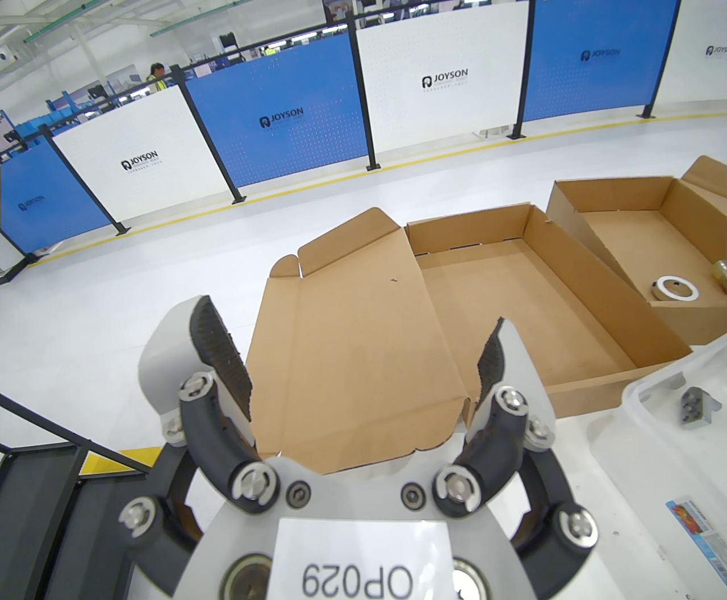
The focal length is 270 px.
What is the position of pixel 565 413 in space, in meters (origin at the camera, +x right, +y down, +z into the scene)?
(0.208, 0.105, 0.254)

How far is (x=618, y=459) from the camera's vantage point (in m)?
0.22

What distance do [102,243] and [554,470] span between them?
388.7 centimetres

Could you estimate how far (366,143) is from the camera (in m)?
2.61

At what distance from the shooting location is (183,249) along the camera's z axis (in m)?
2.27

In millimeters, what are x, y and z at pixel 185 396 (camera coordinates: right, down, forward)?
(-45, 25, 73)

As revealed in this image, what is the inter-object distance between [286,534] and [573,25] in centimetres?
350.3

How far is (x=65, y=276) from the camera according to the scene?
2.39 m

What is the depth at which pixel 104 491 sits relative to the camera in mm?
842

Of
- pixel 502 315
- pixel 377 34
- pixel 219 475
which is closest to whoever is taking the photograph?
pixel 219 475

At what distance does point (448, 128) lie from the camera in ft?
8.27

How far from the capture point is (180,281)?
1.93 metres

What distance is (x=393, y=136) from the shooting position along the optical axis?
2557mm

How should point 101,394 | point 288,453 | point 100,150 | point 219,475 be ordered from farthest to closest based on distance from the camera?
point 100,150 → point 101,394 → point 288,453 → point 219,475

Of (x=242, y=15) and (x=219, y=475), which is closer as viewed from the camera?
(x=219, y=475)

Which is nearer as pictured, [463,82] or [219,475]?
[219,475]

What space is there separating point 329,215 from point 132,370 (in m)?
1.64

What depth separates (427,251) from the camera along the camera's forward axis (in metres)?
0.49

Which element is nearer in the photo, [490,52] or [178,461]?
[178,461]

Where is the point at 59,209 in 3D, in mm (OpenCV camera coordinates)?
(-3060, -999, 2606)

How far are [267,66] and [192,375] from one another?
2954mm

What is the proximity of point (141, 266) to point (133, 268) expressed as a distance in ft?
0.30

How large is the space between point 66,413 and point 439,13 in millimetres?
3567
